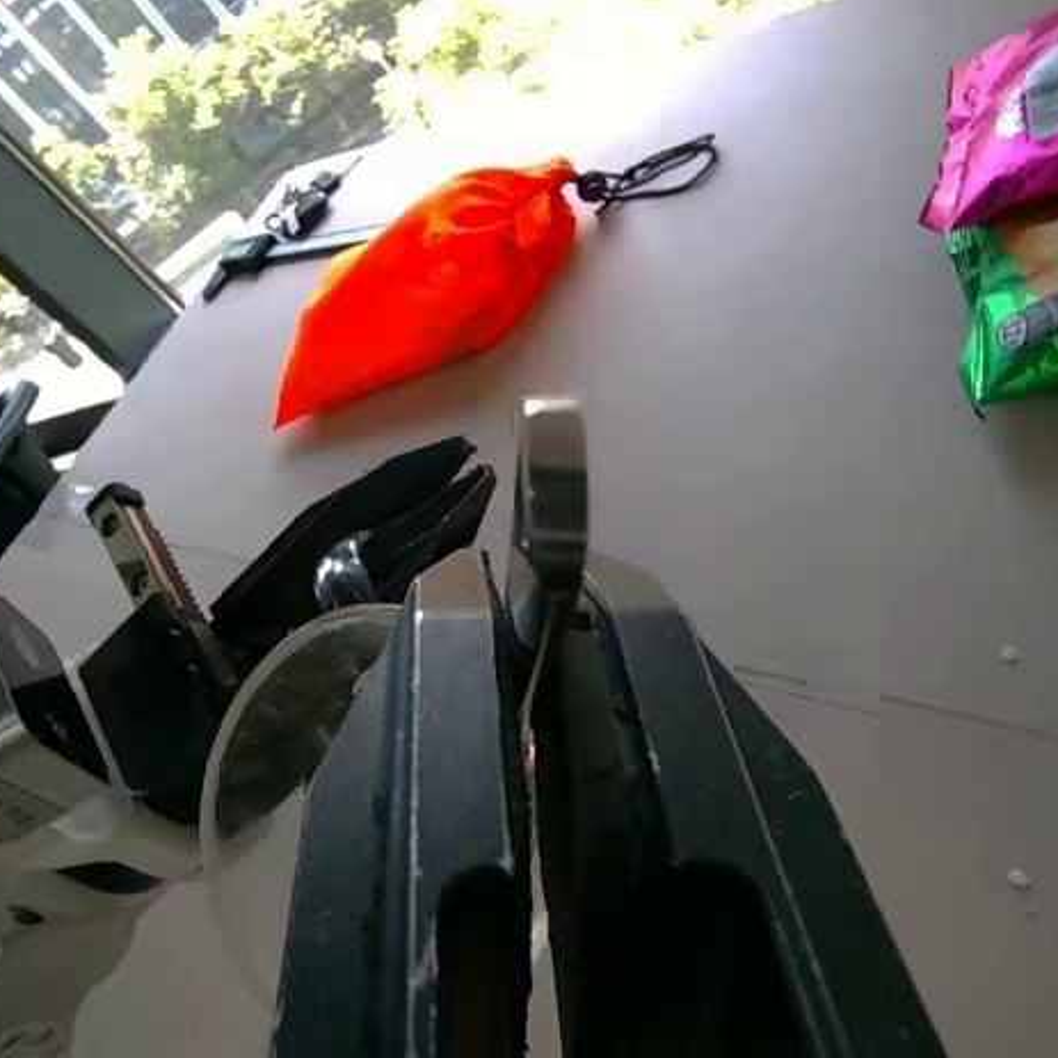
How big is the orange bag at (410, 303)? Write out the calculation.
Real span: about 19.6 cm
Endpoints: (280, 394), (564, 198)
Span in the image = sqrt((564 - 280)^2 + (394 - 198)^2) = 345 px
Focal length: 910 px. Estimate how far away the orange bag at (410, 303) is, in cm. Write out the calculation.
Depth = focal length * real span / span in the image = 910 * 19.6 / 345 = 51.7 cm
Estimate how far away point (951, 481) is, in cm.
29.0
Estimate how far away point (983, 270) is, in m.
0.302
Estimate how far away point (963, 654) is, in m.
0.257
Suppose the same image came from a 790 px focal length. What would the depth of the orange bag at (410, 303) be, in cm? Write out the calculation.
Depth = focal length * real span / span in the image = 790 * 19.6 / 345 = 44.9 cm
